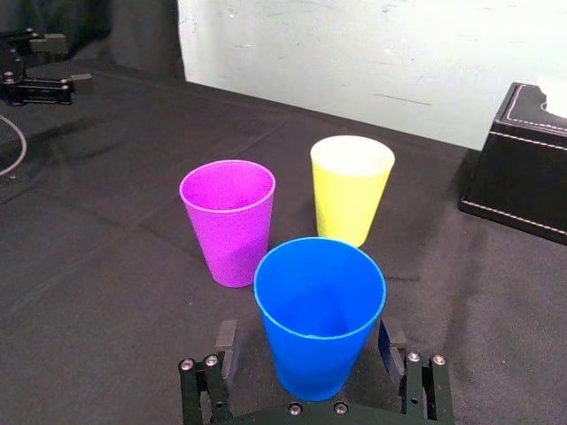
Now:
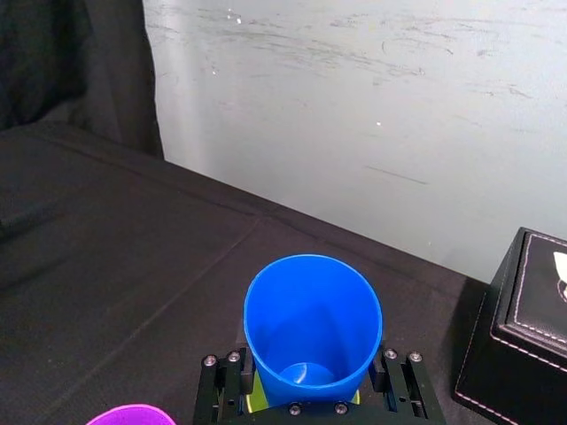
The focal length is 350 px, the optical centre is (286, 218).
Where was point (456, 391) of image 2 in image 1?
[462, 201]
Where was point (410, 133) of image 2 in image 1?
[416, 55]
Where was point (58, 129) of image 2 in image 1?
[92, 64]
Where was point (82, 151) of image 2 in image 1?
[119, 78]
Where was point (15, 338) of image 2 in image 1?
[102, 184]
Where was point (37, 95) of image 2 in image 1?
[71, 32]
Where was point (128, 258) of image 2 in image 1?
[180, 140]
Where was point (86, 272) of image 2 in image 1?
[147, 148]
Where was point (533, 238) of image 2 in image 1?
[523, 86]
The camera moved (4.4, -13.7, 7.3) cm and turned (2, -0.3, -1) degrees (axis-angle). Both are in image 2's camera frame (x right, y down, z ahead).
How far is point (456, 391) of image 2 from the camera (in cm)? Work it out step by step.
In image 1: (462, 201)
Lens distortion: small
With the camera's turn undone = (462, 201) rotated by (-2, 0.3, 1) degrees = (464, 216)
Disparity in y = 216 - 391 = -175 px
Pixels from centre = 216 - 218 = -2 px
Depth = (focal length * move down - pixels from centre * move ahead) / disparity = (350 * (-13.7) - (-2) * 7.3) / (-175) = (-4795 - (-14.6)) / (-175) = -4780.4 / (-175) = 27.3 cm
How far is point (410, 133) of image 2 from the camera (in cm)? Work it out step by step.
In image 1: (416, 55)
Lens distortion: small
With the camera's turn undone = (416, 55) rotated by (-2, 0.3, 1) degrees = (419, 72)
Disparity in y = 72 - 133 = -61 px
Pixels from centre = 72 - 218 = -146 px
Depth = (focal length * move down - pixels from centre * move ahead) / disparity = (350 * (-13.7) - (-146) * 7.3) / (-61) = (-4795 - (-1065.8)) / (-61) = -3729.2 / (-61) = 61.1 cm
